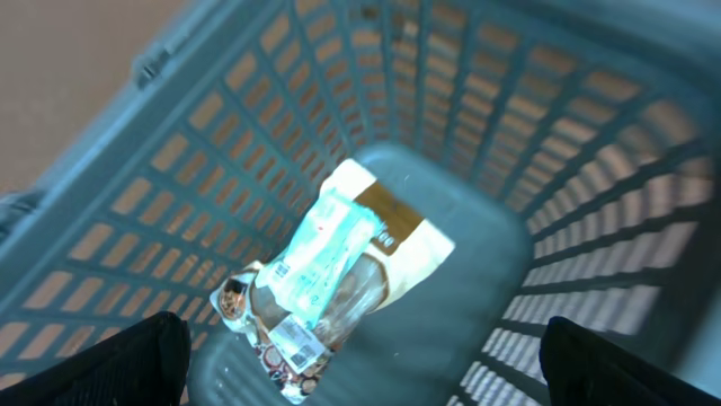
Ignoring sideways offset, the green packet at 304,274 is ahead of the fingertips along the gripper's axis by 20.6 centimetres.
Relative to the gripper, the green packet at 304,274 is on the left.
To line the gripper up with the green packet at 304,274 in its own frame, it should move 5.3 centimetres left and 13.7 centimetres down.
